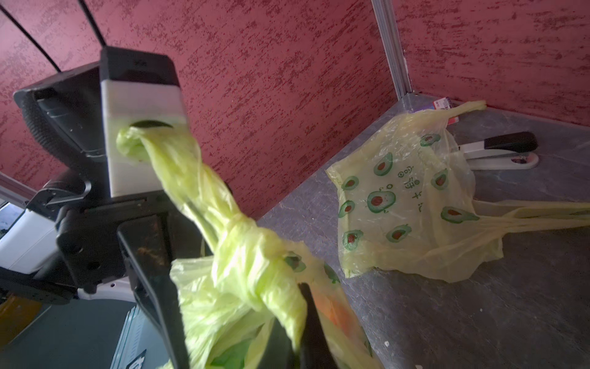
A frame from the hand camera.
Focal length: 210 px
What's the z-distance of the point at 405,76 from the camera?
[A] 27.0 inches
[B] 12.7 inches
A
Please identify which of the stapler @ 497,150 and the twisted handle @ 287,306 is nearest the camera.
[A] the stapler
[B] the twisted handle
B
Give the depth of the point at 114,186 relative to the camera.
[A] 2.4 inches
[B] 5.2 inches
B
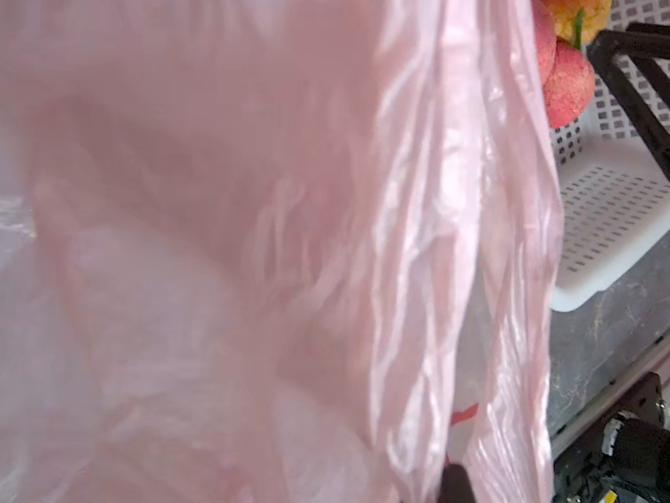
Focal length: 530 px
What's the z-distance of the point at 580,98 from the camera?
[A] 40.9 inches
[B] 25.3 inches
[C] 15.7 inches
C
Please identify which of the point at 559,340 and the point at 664,374 is nearest the camera.
[A] the point at 664,374
[B] the point at 559,340
B
Give the depth of the point at 465,492 relative to the camera.
[A] 3.4 inches
[B] 7.4 inches
A
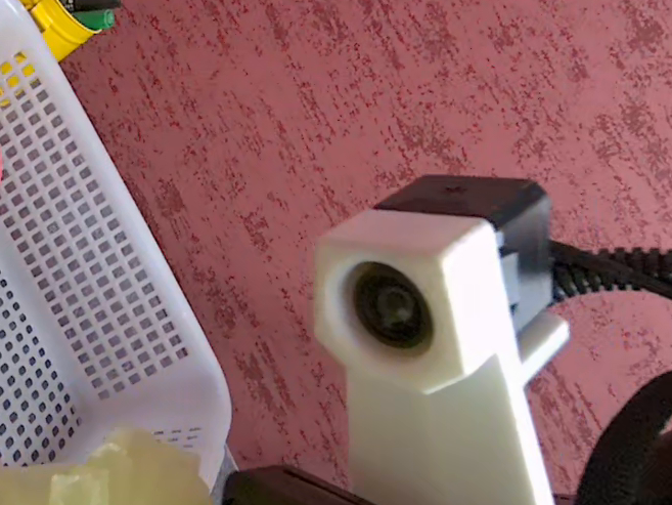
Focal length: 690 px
What's the z-distance of the point at 86,301 from the camera?
[A] 40.8 inches
[B] 19.7 inches
[C] 84.4 inches
[D] 9.6 inches
B
Please identify which of the point at 134,313 and the point at 472,101 is nearest the camera.
[A] the point at 472,101
[B] the point at 134,313
B
Give the depth of the point at 486,145 relative to the camera.
[A] 49.6 inches
[B] 28.9 inches
[C] 16.8 inches
B
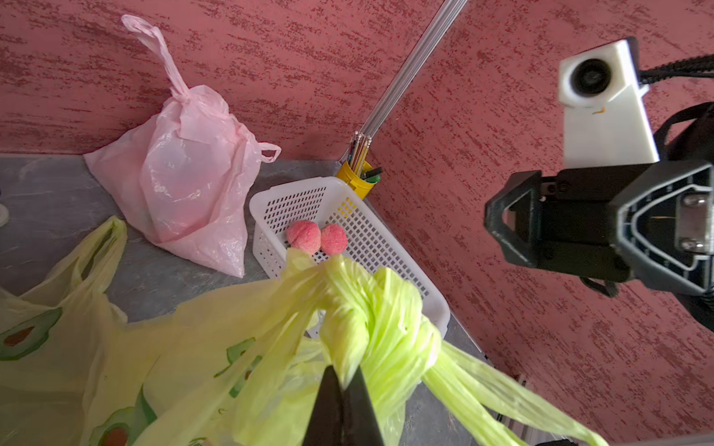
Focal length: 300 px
What's the z-distance of the point at 20,97 from the camera?
[A] 9.1 inches
[B] 5.9 inches
[C] 14.1 inches
C
Please identify which of the knot @ 380,313 and the white basket @ 361,222 is nearest the camera.
[A] the white basket
[B] the knot
B
Give the depth of the point at 129,320 relative to the camera.
[A] 53.4 inches
[B] 27.2 inches
[C] 7.1 inches
[D] 13.9 inches
D
